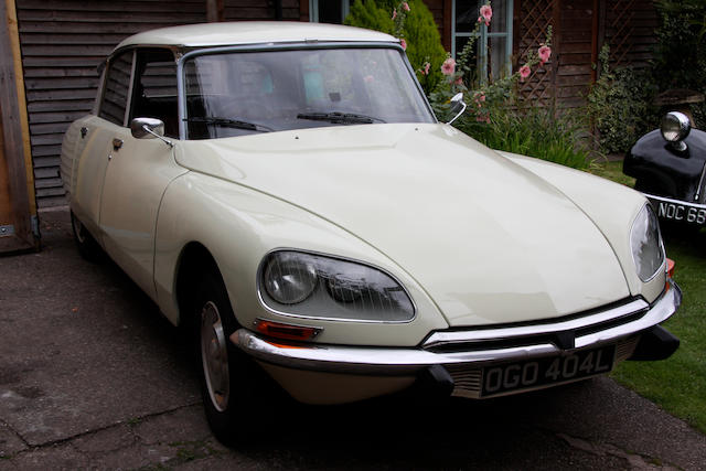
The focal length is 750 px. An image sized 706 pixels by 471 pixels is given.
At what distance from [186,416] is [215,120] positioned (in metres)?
1.33

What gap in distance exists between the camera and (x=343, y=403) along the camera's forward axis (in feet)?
8.27

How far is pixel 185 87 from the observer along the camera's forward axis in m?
3.58

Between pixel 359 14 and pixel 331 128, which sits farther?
pixel 359 14

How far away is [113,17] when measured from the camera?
8.20m

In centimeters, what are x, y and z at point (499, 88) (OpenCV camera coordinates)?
(145, -145, 745)

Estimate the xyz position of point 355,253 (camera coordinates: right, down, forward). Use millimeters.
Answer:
(9, 59, 2500)

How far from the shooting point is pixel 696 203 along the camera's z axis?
5.02 meters

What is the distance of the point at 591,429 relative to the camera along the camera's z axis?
3125 mm

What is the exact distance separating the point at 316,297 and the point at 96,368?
5.83 feet

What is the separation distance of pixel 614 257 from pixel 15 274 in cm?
414

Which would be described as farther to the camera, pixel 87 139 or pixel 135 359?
pixel 87 139

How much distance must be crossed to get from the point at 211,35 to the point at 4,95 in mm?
2448

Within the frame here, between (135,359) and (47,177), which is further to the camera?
(47,177)

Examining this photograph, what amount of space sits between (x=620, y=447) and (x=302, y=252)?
5.06ft

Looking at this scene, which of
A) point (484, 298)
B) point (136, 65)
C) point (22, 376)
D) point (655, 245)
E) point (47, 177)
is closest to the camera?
point (484, 298)

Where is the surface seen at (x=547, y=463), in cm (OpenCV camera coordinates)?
(73, 86, 284)

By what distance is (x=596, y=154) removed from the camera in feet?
36.2

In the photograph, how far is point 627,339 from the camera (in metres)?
2.65

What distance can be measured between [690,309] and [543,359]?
2.45 meters

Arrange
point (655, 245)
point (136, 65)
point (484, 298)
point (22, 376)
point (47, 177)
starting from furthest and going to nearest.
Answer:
point (47, 177), point (136, 65), point (22, 376), point (655, 245), point (484, 298)

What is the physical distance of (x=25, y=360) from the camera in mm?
3811

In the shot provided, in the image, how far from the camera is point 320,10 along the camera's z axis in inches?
384
